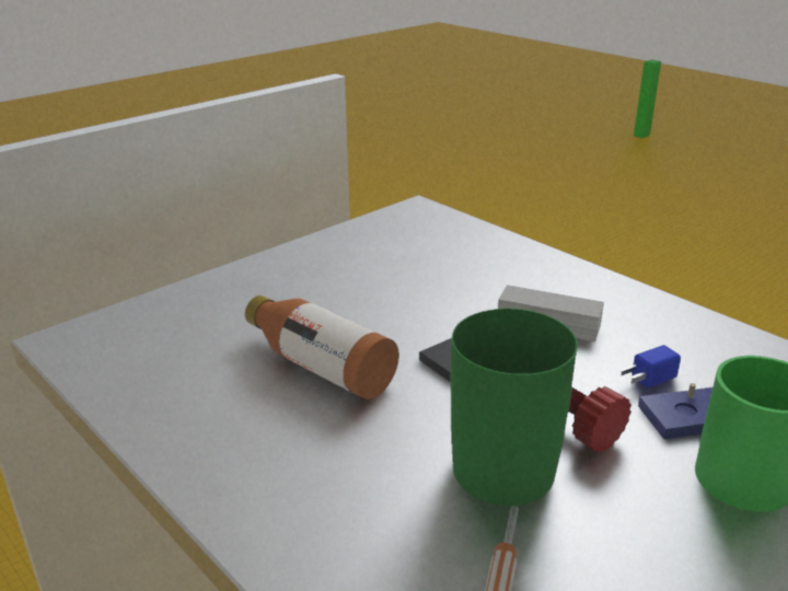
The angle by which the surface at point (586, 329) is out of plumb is 0°.
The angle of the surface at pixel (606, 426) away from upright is 0°.
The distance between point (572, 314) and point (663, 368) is 0.102 metres.
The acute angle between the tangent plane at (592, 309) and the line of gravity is 90°.
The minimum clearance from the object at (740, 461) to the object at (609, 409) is 0.053 metres.
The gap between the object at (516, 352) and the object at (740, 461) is 0.100 metres.
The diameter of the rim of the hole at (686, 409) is 0.018 metres.
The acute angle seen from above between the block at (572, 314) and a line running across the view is 22°.
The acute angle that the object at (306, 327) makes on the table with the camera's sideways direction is 40°.
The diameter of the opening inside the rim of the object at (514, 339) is 0.084 metres.
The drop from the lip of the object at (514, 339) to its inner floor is 0.110 metres.
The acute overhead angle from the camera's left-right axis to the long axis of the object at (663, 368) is 28°.
